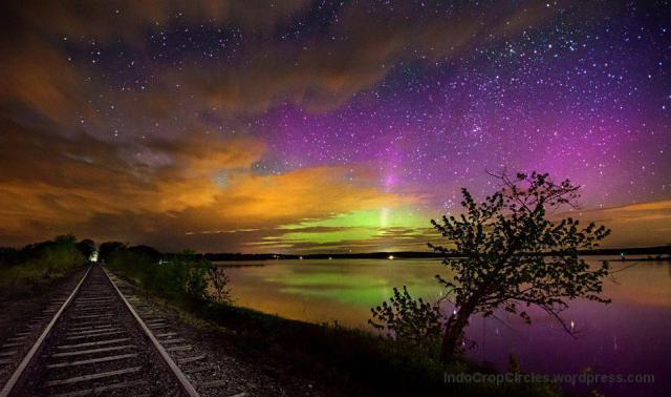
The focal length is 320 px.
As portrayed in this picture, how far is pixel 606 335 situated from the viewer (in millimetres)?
20500

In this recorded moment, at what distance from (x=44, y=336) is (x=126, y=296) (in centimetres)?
956

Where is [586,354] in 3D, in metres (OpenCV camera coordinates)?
(13.33, 8.27, 17.11)

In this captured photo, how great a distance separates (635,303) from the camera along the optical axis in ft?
104

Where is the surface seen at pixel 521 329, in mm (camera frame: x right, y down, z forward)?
(12920, 9062, 22375)

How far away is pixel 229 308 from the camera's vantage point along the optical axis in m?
15.0

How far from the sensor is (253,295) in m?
41.5

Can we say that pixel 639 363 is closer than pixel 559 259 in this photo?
No

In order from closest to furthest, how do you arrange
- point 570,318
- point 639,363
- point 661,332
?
point 639,363
point 661,332
point 570,318

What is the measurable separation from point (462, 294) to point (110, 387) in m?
7.97

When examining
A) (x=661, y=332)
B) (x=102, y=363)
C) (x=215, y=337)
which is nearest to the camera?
(x=102, y=363)

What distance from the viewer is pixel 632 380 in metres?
13.0

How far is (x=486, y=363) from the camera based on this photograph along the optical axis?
1531 cm

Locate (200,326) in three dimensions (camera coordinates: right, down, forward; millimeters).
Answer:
(-4752, 4493, 11367)

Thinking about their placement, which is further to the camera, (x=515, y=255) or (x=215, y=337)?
(x=215, y=337)

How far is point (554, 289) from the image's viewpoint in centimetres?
747

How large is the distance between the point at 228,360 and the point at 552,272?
7667mm

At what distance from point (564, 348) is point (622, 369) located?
2.99 meters

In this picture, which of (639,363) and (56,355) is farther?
(639,363)

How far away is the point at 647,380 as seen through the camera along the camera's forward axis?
14.1 meters

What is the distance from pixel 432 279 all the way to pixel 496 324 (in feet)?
145

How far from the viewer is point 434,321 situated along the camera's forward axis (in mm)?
9391

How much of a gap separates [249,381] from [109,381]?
2566mm
